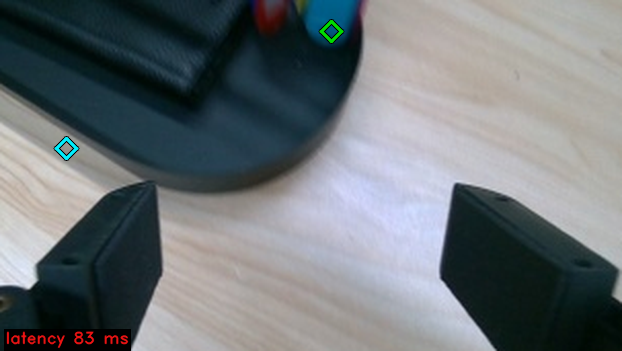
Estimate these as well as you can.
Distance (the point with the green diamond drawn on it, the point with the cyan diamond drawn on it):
15.2 centimeters
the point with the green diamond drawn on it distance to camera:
24.1 centimeters
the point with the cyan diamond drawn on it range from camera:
22.2 centimeters
